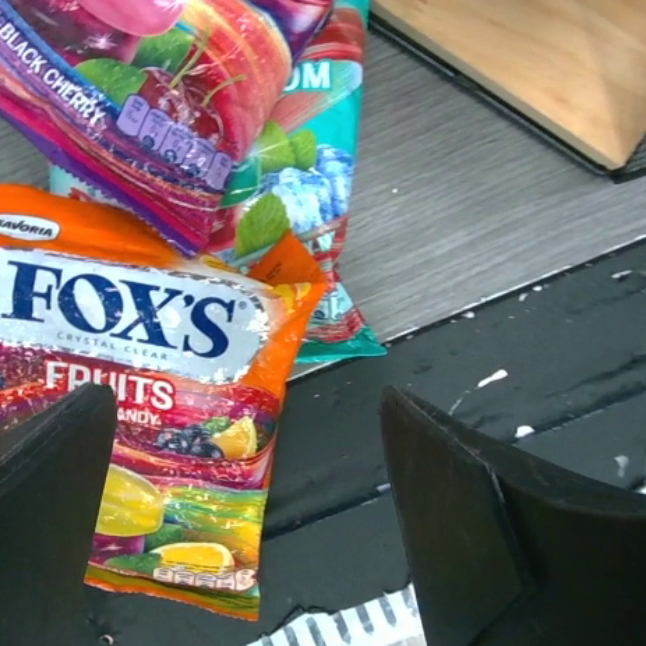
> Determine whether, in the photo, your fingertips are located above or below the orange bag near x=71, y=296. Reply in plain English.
In the photo, the fingertips are below the orange bag near x=71, y=296.
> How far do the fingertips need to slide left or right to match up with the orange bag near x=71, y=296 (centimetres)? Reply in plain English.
5.6 centimetres to the left to line up with the orange bag.
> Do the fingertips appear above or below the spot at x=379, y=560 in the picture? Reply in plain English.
In the picture, the fingertips are above the spot at x=379, y=560.
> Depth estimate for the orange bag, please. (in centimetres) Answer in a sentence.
I'd say 17.6 centimetres.
